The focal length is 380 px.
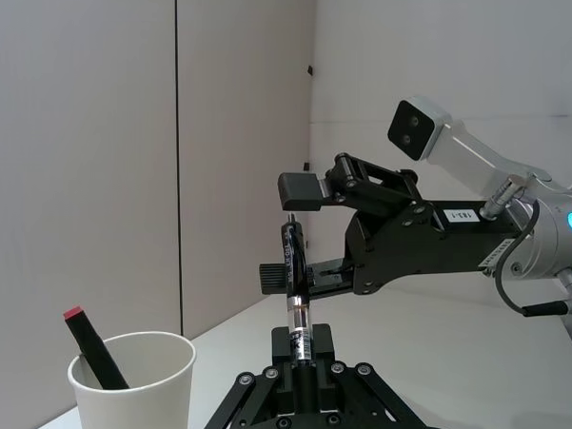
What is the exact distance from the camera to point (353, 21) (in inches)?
29.33

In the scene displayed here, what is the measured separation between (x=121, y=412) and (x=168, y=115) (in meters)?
0.34

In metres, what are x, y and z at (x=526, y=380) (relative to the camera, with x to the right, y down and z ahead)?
(0.322, 0.221, 0.496)

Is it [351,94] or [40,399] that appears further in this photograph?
[351,94]

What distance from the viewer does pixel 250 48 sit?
0.60 meters

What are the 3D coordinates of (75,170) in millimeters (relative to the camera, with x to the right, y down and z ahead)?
(-209, -43, 370)

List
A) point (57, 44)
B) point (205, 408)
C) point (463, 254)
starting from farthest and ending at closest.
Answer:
1. point (205, 408)
2. point (57, 44)
3. point (463, 254)

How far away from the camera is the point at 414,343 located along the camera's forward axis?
583 mm

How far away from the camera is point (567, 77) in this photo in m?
0.60

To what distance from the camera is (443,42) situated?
2.223ft

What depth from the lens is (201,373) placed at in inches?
18.39

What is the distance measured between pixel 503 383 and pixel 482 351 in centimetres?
8.4

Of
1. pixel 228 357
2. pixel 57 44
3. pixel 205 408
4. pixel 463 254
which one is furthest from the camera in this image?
pixel 228 357

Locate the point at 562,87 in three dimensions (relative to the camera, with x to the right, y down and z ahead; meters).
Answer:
(0.454, -0.210, 0.608)

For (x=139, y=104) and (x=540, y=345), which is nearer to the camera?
(x=139, y=104)

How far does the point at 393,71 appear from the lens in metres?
0.72

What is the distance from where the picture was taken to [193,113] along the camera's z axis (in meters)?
0.51

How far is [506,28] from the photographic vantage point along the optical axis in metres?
0.63

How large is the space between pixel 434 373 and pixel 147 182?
0.45 m

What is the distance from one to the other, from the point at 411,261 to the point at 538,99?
558 millimetres

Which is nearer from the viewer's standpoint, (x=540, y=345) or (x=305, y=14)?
(x=540, y=345)

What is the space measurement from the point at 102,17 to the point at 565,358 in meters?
0.76

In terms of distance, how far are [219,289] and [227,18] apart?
41.3cm
